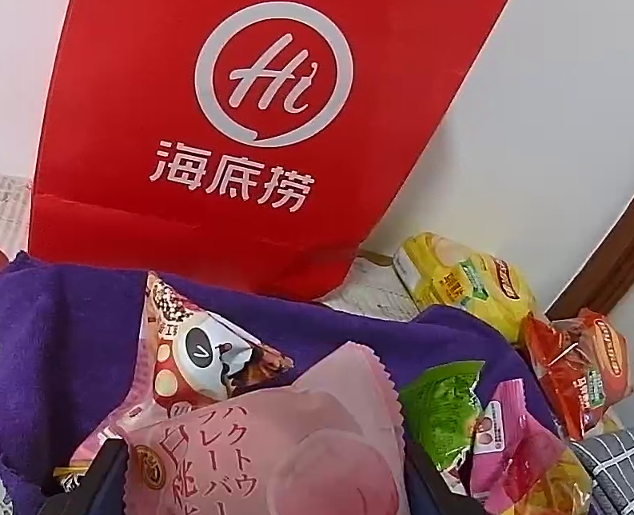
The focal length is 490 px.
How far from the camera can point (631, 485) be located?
0.328 m

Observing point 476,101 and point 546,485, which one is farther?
point 476,101

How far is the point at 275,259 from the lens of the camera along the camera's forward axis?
0.326m

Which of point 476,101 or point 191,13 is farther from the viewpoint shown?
point 476,101

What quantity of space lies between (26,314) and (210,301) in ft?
0.338

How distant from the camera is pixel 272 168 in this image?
0.283 metres

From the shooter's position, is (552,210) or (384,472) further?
(552,210)

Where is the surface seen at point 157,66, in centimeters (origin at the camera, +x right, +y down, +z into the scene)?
(-7.7, -9.8, 22.5)

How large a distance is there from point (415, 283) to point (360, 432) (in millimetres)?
358

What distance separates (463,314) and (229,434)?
0.314 meters

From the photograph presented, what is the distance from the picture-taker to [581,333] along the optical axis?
429mm

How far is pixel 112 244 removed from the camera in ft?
0.925

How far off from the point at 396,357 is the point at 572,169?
36.5 cm

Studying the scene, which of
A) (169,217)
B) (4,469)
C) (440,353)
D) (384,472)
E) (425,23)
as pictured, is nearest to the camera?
(384,472)

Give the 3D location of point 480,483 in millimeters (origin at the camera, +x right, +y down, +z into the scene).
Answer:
(86, 111, 221)

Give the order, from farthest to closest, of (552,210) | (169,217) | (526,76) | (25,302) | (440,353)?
(552,210) > (526,76) > (440,353) > (169,217) > (25,302)

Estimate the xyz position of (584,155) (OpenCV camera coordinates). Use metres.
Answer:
(0.319, -0.129, 0.518)

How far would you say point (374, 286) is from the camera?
0.449 meters

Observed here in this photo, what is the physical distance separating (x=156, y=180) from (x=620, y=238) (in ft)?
2.081

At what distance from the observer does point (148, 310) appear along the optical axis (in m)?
0.203

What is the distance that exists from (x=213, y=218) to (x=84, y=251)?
0.272ft

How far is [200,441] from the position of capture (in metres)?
0.104

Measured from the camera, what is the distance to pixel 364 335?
0.319 m
